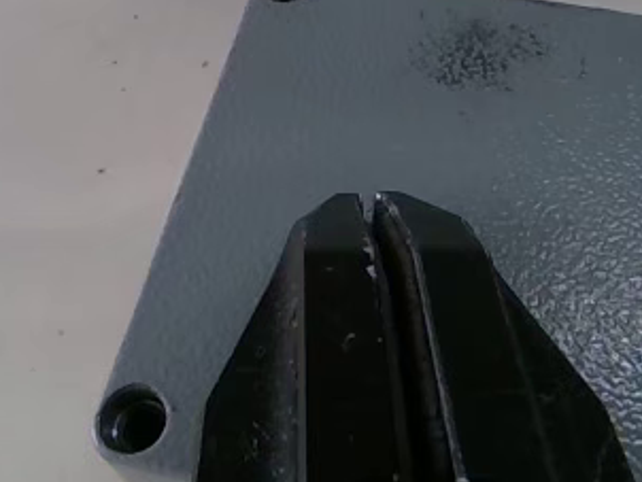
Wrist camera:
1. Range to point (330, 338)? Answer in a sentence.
The camera sees point (330, 338) at a depth of 7.0 centimetres.
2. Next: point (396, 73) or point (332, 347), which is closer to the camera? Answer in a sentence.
In this photo, of point (396, 73) and point (332, 347), the one closer to the camera is point (332, 347).
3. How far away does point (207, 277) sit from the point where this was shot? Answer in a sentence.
Point (207, 277) lies at roughly 10.0 centimetres from the camera.
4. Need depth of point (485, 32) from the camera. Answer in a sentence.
The camera's distance to point (485, 32) comes out to 11.3 centimetres.
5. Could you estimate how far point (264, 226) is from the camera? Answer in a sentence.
The image puts point (264, 226) at a depth of 10.3 centimetres.
